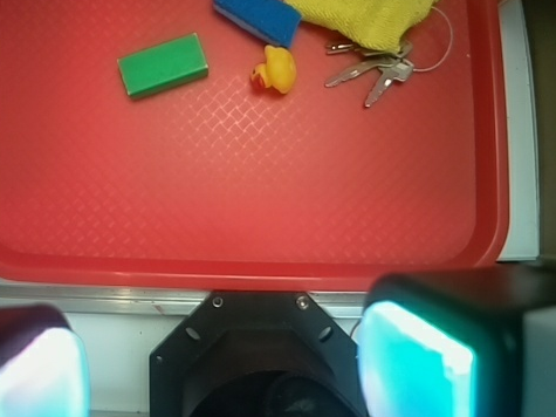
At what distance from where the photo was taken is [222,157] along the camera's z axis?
283 mm

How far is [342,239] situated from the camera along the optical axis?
0.294m

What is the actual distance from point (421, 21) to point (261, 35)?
0.429 feet

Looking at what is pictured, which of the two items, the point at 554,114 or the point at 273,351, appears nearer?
the point at 273,351

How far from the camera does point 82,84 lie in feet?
0.884

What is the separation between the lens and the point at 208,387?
0.212 meters

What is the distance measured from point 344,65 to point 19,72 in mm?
250

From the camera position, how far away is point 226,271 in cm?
27.4

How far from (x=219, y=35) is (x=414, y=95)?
15.7 cm

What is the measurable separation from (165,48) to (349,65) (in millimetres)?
139

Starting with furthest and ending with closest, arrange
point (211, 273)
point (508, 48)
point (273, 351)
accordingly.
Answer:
point (508, 48) → point (211, 273) → point (273, 351)

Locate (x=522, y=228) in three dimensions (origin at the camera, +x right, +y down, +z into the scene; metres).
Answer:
(0.192, 0.016, 0.317)

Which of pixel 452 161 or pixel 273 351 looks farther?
pixel 452 161

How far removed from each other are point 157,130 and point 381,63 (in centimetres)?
17.7

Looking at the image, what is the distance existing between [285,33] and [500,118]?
17.3cm

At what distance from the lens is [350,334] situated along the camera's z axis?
0.289m

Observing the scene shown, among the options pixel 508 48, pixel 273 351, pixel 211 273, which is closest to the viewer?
pixel 273 351

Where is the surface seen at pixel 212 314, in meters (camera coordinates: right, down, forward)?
(-0.045, 0.074, 0.267)

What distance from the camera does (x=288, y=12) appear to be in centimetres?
27.4

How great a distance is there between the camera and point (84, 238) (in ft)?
0.877

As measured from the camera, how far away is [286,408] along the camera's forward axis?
0.197 meters

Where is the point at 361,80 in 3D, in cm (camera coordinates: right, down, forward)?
(6.4, -9.8, 29.9)

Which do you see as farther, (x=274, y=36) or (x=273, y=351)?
(x=274, y=36)
